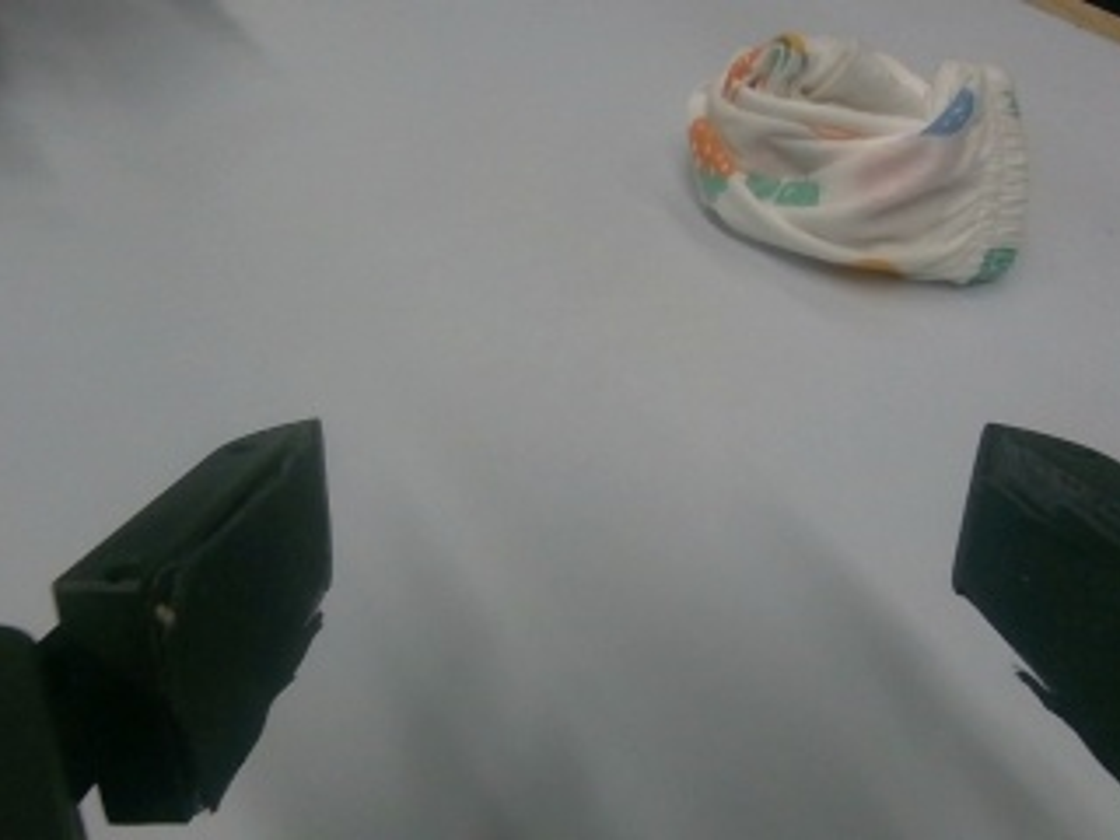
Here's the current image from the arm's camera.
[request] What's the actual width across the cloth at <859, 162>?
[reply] About 6 cm.
